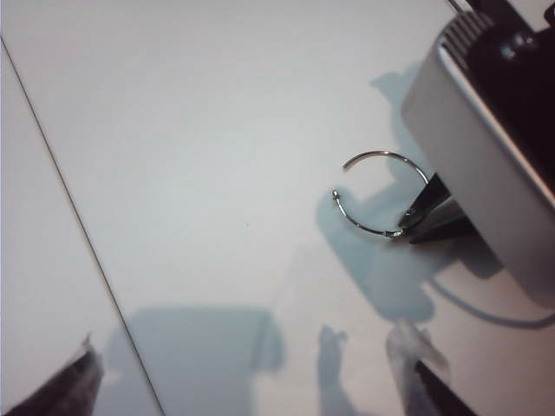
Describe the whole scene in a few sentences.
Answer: A thin, open metal ring is at the black tips of a silver and black device that comes in from the right. Behind them is a plain pale surface with a dark line running down the left side and several soft shadows. Blurry dark shapes, probably the camera's own gripper fingers, show at the bottom edge.
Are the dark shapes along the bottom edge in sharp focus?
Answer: No, they are blurry.
Compare pixel (195, 31) with pixel (480, 373): which one is closer to the camera?
Answer: pixel (480, 373)
From where this photo was taken, how far away is the earring at (382, 191) (metres)? A rough figure will do.
Answer: 0.23 m
Find which of pixel (274, 29) and pixel (440, 223) lies farther from the camera.
Answer: pixel (274, 29)
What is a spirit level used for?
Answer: It is used to check whether a surface is perfectly horizontal or vertical.
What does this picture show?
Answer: It shows a silver and black device with black tips at a thin metal hoop, against a pale surface.
How far off is pixel (289, 232) from the earring at (382, 191) (metres)? A rough figure will do.
Answer: 0.06 m
